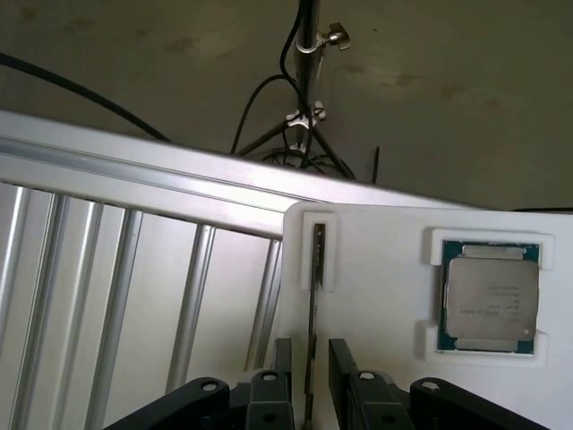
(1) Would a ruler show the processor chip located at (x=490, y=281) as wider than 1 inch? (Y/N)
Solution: Y
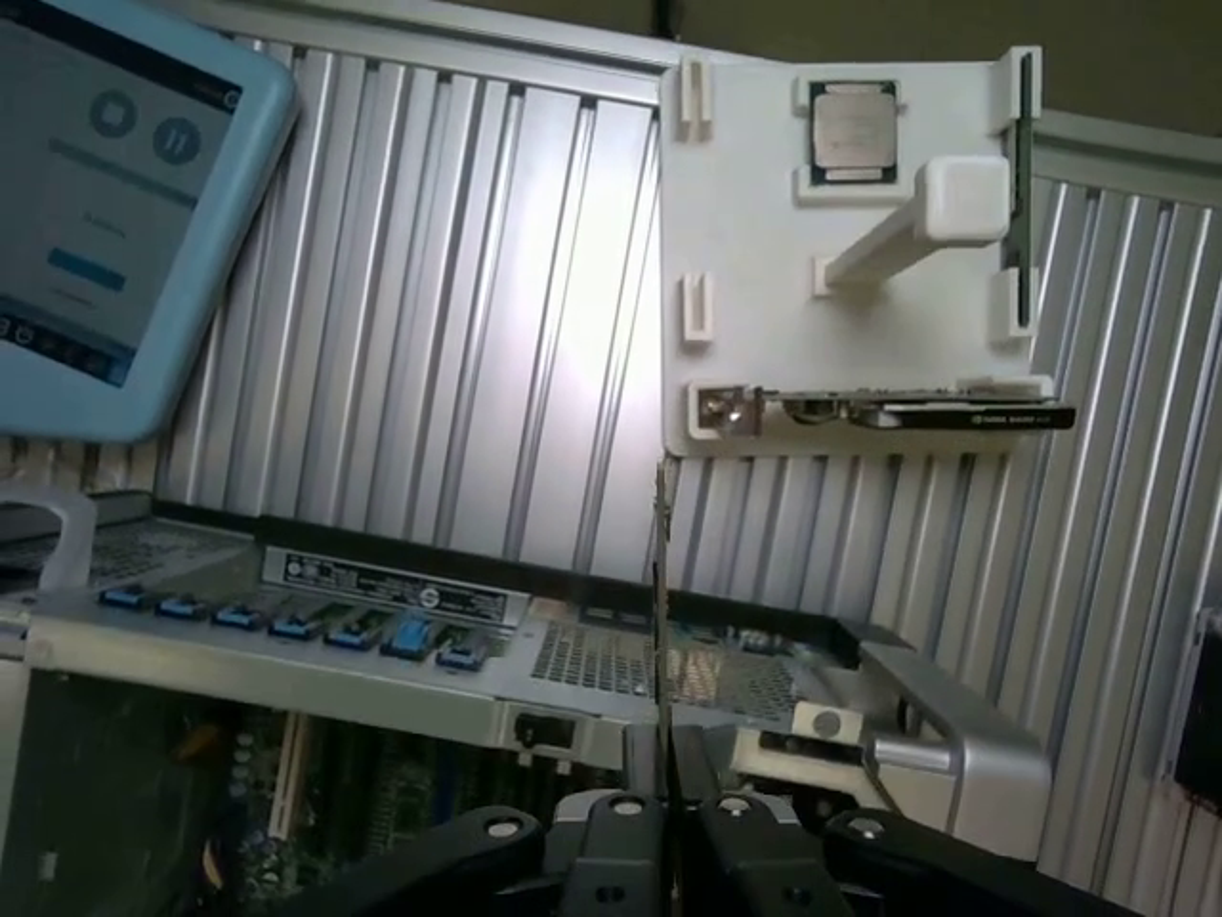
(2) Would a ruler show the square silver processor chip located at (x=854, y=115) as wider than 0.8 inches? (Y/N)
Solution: Y
